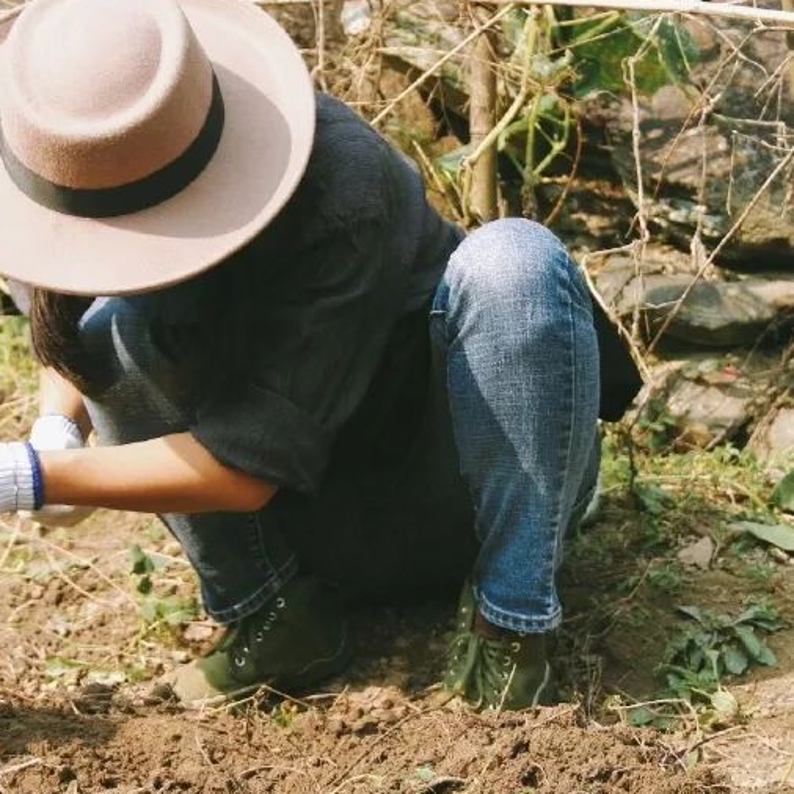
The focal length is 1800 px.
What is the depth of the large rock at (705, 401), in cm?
339.5
